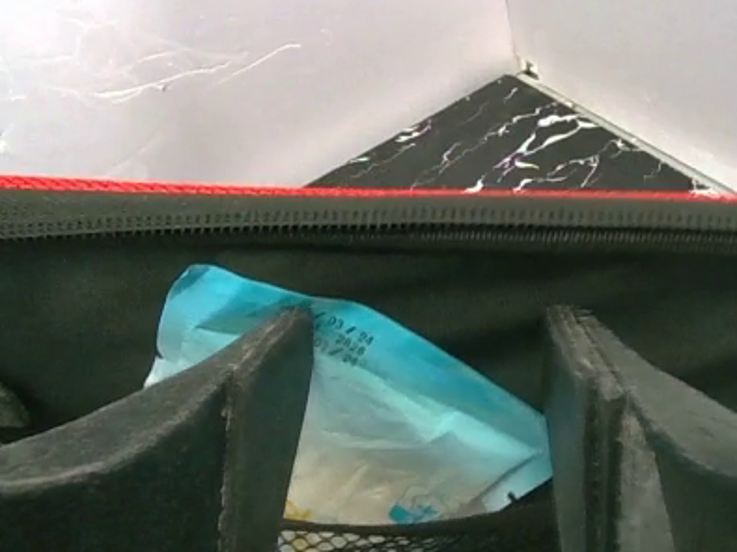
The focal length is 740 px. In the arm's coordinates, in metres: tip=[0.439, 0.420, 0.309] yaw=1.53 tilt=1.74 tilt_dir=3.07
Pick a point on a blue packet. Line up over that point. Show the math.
Blue packet: pixel (413, 441)
Spot straight below the gripper: (426, 316)
Gap right in the picture ≈ -0.010 m
Gap up in the picture ≈ -0.007 m
Picture right, in the arm's axes = (cos(yaw), sin(yaw)) = (cos(1.53), sin(1.53)) = (0.041, 0.999)
Picture up, in the arm's axes = (-sin(yaw), cos(yaw)) = (-0.999, 0.041)
Move = gap right * picture right + gap up * picture up = -0.010 * (0.041, 0.999) + (-0.007) * (-0.999, 0.041) = (0.007, -0.010) m
New position = tip + move = (0.439, 0.420) + (0.007, -0.010) = (0.446, 0.410) m
Distance to move = sqrt(0.007^2 + (-0.010)^2) = 0.012 m
Lined up already (within 0.02 m)? 0.012 < 0.02, so yes
